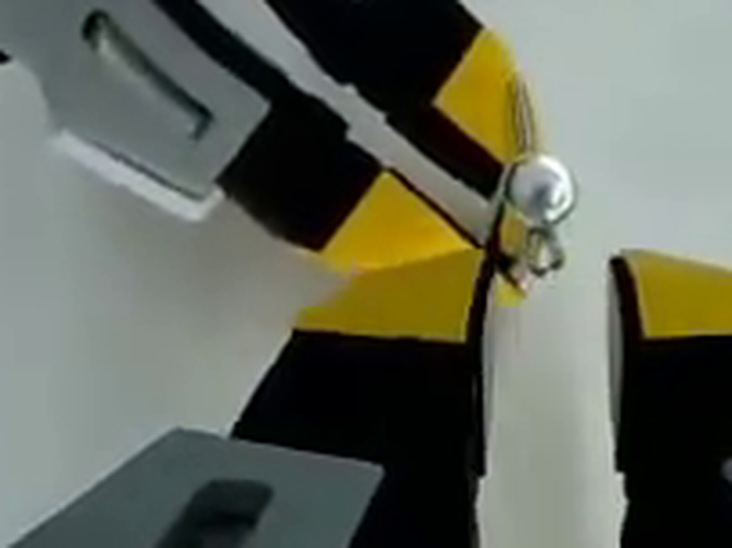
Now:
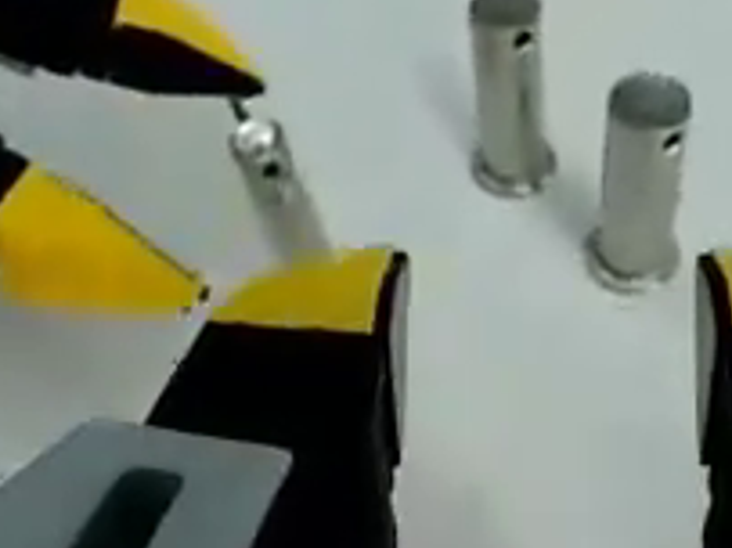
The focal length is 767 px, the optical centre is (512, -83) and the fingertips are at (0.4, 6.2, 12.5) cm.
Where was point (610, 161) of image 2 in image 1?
out of view
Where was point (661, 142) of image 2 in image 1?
out of view
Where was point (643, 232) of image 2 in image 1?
out of view
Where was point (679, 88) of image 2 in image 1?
out of view
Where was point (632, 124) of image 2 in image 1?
out of view
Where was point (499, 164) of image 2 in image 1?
out of view
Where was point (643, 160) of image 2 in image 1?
out of view
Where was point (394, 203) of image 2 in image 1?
[668, 111]
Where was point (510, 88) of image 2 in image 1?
out of view
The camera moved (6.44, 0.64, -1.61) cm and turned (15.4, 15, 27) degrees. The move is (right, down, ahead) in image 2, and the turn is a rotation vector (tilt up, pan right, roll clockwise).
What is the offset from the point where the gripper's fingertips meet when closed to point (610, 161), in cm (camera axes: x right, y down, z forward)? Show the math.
In image 1: out of view, so can't triangulate
Estimated depth ≈ 17.1 cm
Right of the camera ≈ 2.3 cm
Down from the camera ≈ 5.7 cm
From the fingertips = (right, down, depth) − fingertips = (2.3, 5.7, 17.1) − (0.4, 6.2, 12.5) = (1.9, -0.5, 4.6) cm
Is that point where the fingertips would close? no
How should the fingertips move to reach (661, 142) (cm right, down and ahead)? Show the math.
In image 1: out of view, so can't triangulate
Estimated depth ≈ 16.0 cm
Right of the camera ≈ 3.2 cm
Down from the camera ≈ 4.9 cm
From the fingertips = (right, down, depth) − fingertips = (3.2, 4.9, 16.0) − (0.4, 6.2, 12.5) = (2.8, -1.3, 3.5) cm
Is that point where the fingertips would close? no
